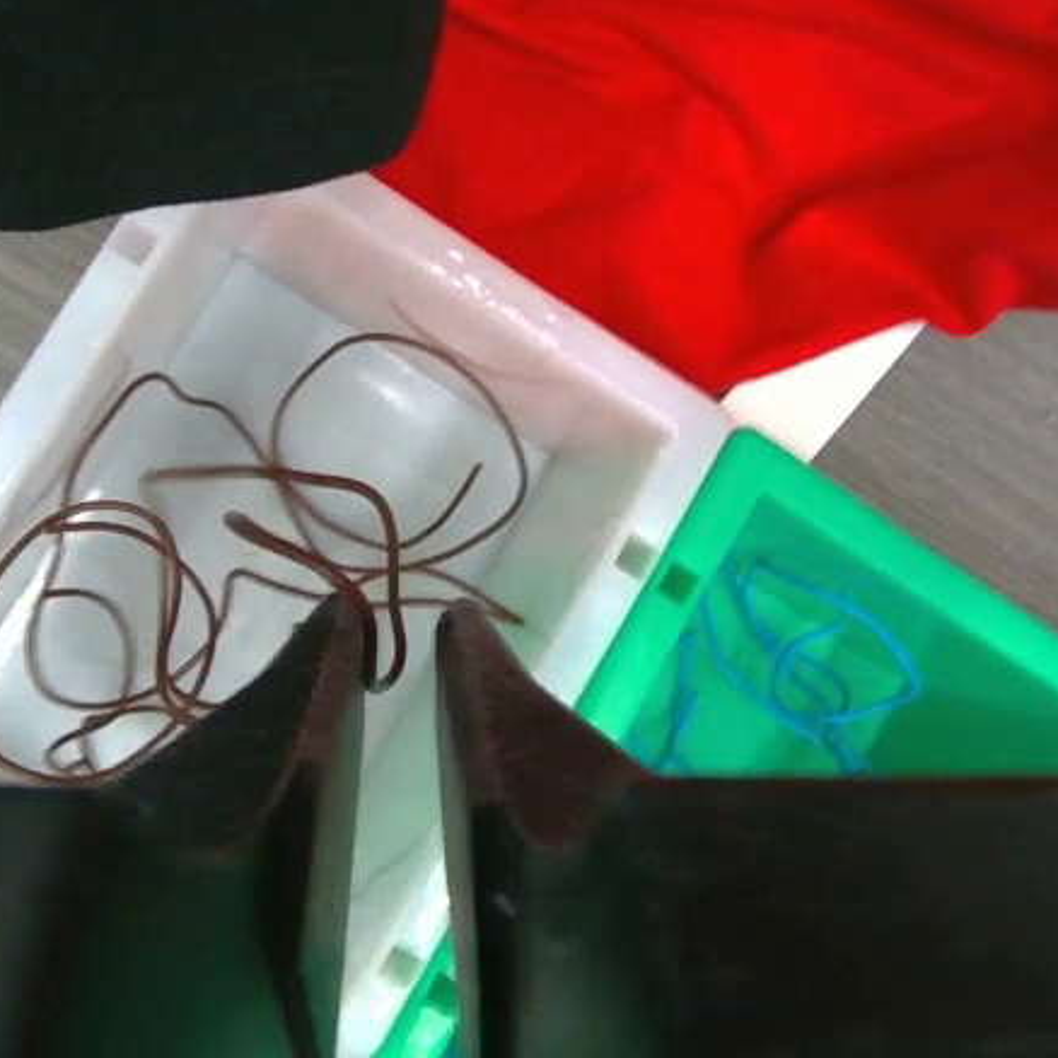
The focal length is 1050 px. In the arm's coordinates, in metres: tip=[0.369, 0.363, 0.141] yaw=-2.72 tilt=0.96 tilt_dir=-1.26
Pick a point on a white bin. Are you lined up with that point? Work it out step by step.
White bin: at (617, 436)
Where the gripper would land, going straight down: (325, 598)
Gap right in the image ≈ 0.057 m
Gap up in the image ≈ 0.035 m
Image right, in the arm's axes = (cos(yaw), sin(yaw)) = (cos(-2.72), sin(-2.72)) = (-0.912, -0.409)
Image up, in the arm's axes = (-sin(yaw), cos(yaw)) = (0.409, -0.912)
Move = gap right × image right + gap up × image up = 0.057 × (-0.912, -0.409) + 0.035 × (0.409, -0.912) = (-0.038, -0.055) m
New position = tip + move = (0.369, 0.363) + (-0.038, -0.055) = (0.331, 0.308) m
Distance to move = √((-0.038)² + (-0.055)²) = 0.067 m
Lined up (within 0.02 m)? 0.067 ≥ 0.02, so no
